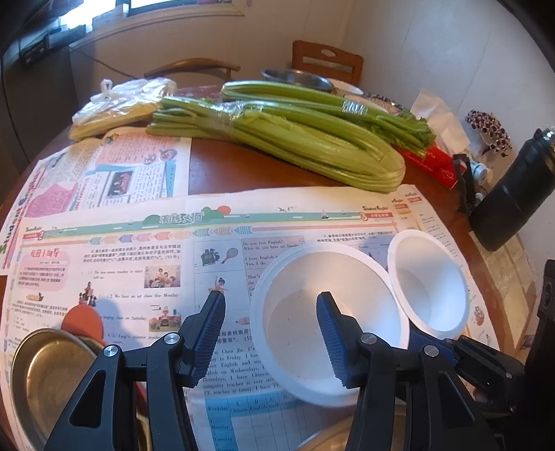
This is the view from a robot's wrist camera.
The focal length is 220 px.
Q1. Give me the range from the camera to the spot at (153, 124).
A1. About 288 mm

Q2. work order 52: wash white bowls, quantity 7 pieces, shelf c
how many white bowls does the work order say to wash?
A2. the work order says to wash 7 pieces.

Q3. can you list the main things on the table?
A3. newspapers, bowls, green vegetables, plastic bag

Q4. Could you estimate how far the spot at (160, 137) is from the camera?
A4. About 296 mm

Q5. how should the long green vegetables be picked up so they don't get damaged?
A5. gently, around the middle

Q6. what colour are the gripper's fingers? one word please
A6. black

Q7. closer one? the spot at (160, 195) / the newspaper at (135, 245)
A7. The newspaper at (135, 245)

